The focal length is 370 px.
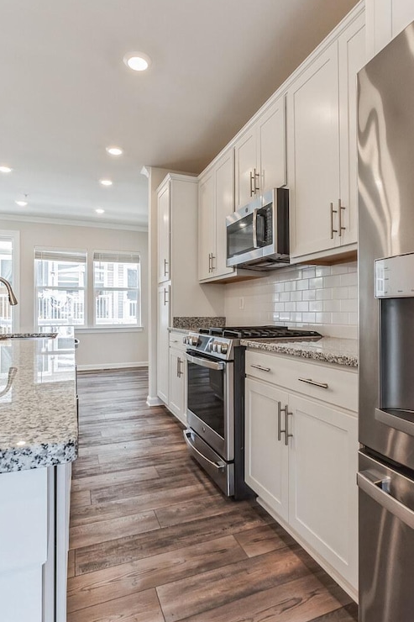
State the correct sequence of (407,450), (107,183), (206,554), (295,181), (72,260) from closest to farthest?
(407,450), (206,554), (295,181), (107,183), (72,260)

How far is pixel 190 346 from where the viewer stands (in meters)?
2.77

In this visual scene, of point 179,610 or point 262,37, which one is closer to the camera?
point 179,610

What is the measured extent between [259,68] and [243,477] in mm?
2556

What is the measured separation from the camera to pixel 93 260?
6536 millimetres

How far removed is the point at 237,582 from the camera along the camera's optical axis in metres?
1.52

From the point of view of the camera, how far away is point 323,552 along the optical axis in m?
1.46

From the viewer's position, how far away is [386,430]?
94cm

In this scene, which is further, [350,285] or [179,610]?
[350,285]

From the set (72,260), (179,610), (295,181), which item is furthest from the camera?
(72,260)

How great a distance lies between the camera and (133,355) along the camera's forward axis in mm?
6787

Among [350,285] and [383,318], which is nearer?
[383,318]

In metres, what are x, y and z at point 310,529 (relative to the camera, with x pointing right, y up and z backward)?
(0.43, -0.90, -1.54)

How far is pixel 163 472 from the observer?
2.52 meters

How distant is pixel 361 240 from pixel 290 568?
4.61 ft

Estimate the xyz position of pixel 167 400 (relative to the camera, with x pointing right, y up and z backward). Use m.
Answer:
(-0.38, -0.87, -3.69)

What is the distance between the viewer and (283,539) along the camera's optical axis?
1.79 metres

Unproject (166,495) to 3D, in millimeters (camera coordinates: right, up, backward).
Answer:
(-230, -1074, -2224)

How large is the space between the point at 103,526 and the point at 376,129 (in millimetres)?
2094

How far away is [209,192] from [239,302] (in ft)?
3.43

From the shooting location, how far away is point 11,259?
6158 mm

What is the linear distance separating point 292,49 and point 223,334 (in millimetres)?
1799

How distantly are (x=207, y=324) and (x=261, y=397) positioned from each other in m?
1.85
